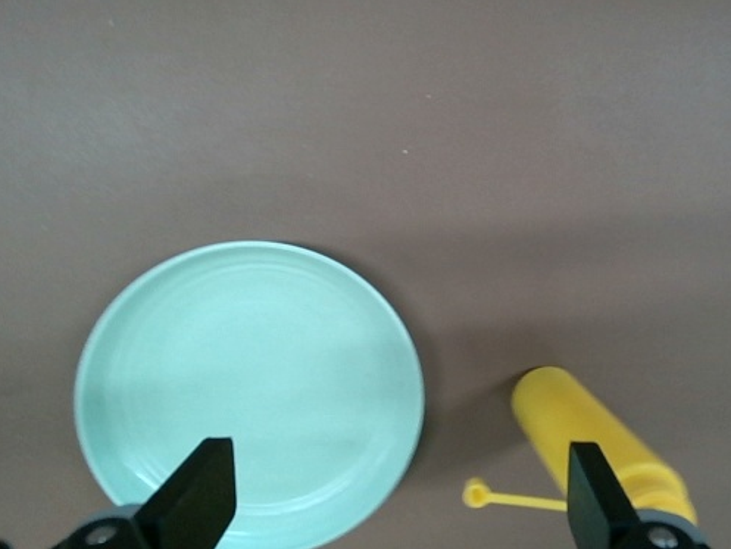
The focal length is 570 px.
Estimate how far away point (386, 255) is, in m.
0.364
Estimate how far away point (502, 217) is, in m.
0.372
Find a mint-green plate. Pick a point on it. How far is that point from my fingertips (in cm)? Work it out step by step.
Where the fingertips would meet: pixel (407, 454), depth ≈ 16.4 cm
Mint-green plate: pixel (259, 343), depth ≈ 35.3 cm
Forward = object depth - fingertip depth = 35.3 - 16.4 = 18.9 cm
Right of the fingertips ≈ -10.4 cm
Down from the fingertips ≈ 0.0 cm
Straight-line distance = √(forward² + right² + down²) = √(18.9² + (-10.4)² + 0.0²) = 21.6 cm
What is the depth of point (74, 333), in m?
0.342
